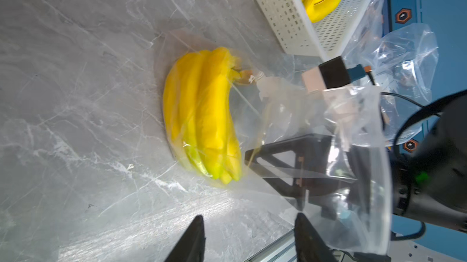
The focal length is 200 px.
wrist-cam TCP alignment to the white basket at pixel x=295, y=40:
Right 84 mm; up 33 mm.
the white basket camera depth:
373 mm.
